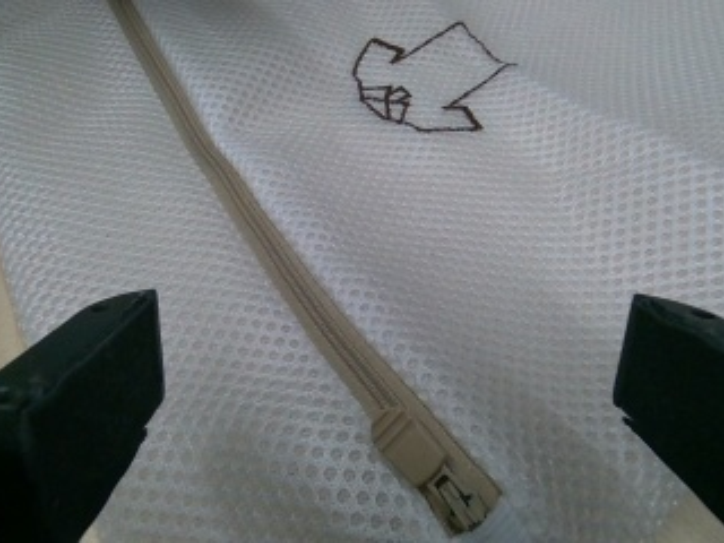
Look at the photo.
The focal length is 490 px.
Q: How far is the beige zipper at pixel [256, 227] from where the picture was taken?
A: 155 millimetres.
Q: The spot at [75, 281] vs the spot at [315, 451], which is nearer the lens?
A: The spot at [315, 451].
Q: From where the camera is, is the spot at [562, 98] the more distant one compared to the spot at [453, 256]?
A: Yes.
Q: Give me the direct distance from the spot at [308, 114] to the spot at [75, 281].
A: 101 millimetres.
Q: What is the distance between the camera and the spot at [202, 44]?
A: 206 millimetres.
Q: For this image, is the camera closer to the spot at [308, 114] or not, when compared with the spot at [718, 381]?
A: No.
